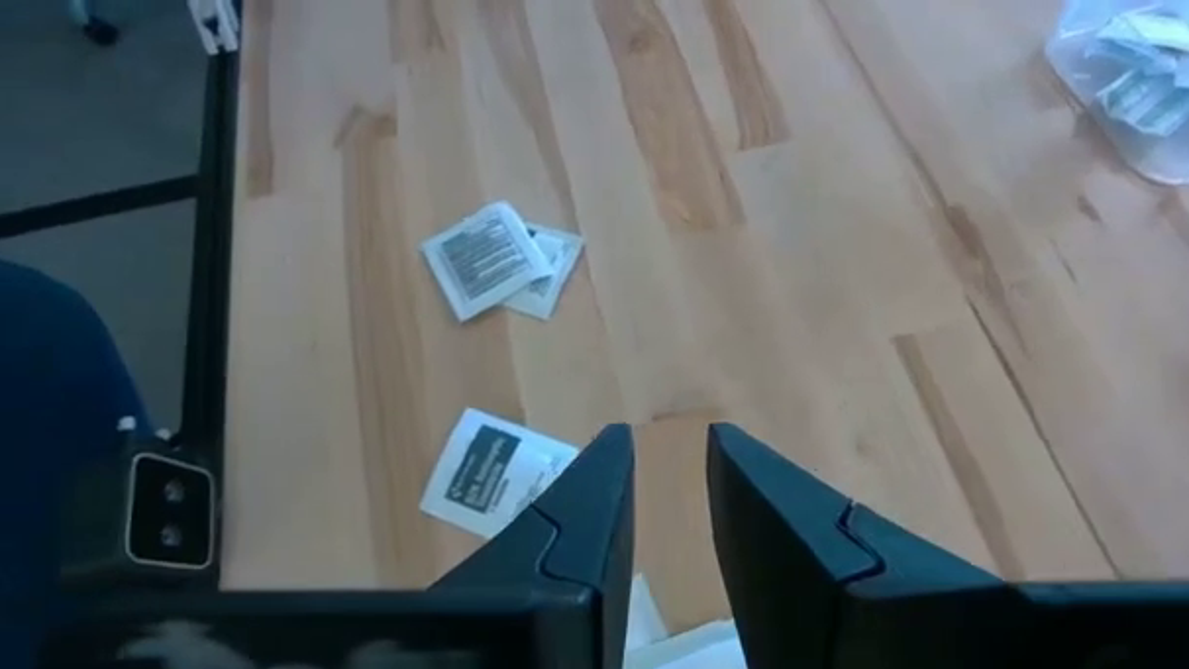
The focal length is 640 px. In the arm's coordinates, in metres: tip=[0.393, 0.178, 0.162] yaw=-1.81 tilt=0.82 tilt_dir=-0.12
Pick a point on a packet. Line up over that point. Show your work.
Packet: pixel (683, 658)
Where the gripper would land: (698, 577)
Offset right in the image ≈ -0.006 m
Offset up in the image ≈ -0.030 m
Image right, in the arm's axes = (cos(yaw), sin(yaw)) = (cos(-1.81), sin(-1.81)) = (-0.237, -0.972)
Image up, in the arm's axes = (-sin(yaw), cos(yaw)) = (0.972, -0.237)
Move = offset right × image right + offset up × image up = -0.006 × (-0.237, -0.972) + (-0.030) × (0.972, -0.237) = (-0.028, 0.013) m
Goal = tip + move = (0.393, 0.178) + (-0.028, 0.013) = (0.365, 0.191) m
Distance to move = √((-0.028)² + 0.013²) = 0.031 m
Lined up already (within 0.02 m)? 0.031 ≥ 0.02, so no
